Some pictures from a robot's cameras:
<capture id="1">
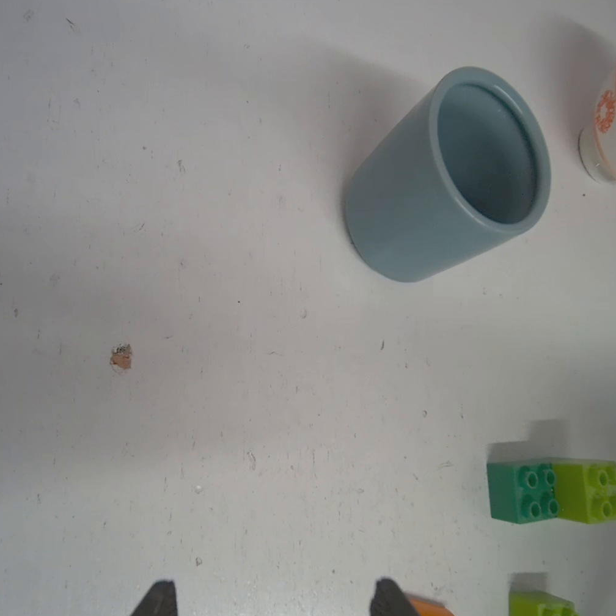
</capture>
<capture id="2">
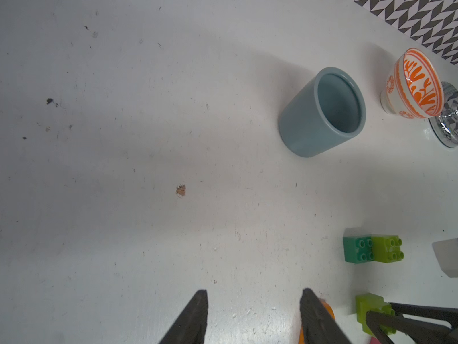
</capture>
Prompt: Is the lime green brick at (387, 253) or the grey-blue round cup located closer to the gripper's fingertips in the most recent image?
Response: The grey-blue round cup.

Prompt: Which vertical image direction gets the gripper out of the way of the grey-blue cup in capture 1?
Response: Down.

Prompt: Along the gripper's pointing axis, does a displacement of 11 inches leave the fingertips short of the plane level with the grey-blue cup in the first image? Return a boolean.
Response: False

